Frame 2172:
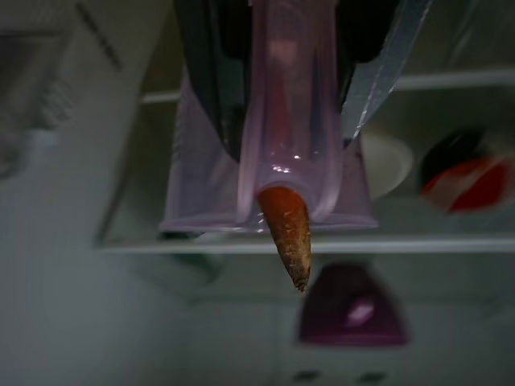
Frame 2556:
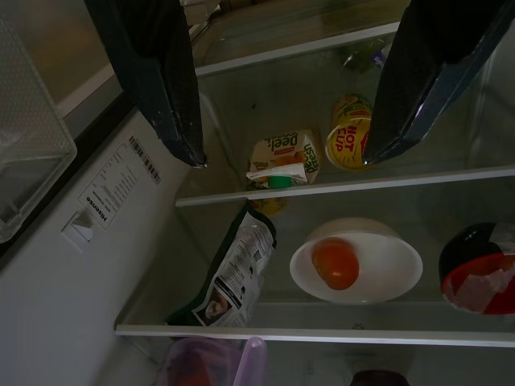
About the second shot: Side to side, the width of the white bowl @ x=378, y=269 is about 16.3 centimetres.
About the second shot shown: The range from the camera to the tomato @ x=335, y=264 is 41.9 centimetres.
